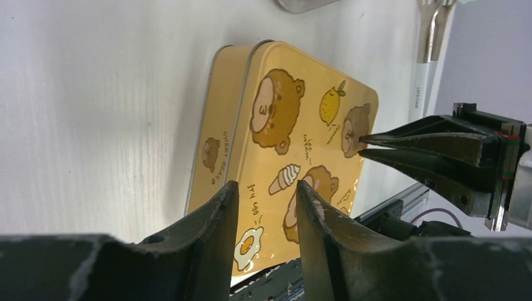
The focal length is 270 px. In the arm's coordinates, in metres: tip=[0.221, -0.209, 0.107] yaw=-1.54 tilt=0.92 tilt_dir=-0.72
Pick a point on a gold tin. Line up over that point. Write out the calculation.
Gold tin: at (290, 112)
Going straight down, the gripper lands at: (185, 151)
Gap right in the picture ≈ 0.061 m
Gap up in the picture ≈ 0.032 m
Picture right, in the arm's axes = (cos(yaw), sin(yaw)) = (cos(-1.54), sin(-1.54)) = (0.031, -1.000)
Picture up, in the arm's axes = (-sin(yaw), cos(yaw)) = (1.000, 0.031)
Move = gap right × picture right + gap up × picture up = 0.061 × (0.031, -1.000) + 0.032 × (1.000, 0.031) = (0.034, -0.060) m
New position = tip + move = (0.221, -0.209) + (0.034, -0.060) = (0.255, -0.269) m
Length of the move = √(0.034² + (-0.060)²) = 0.069 m
Already lined up (within 0.02 m)? 0.069 ≥ 0.02, so no
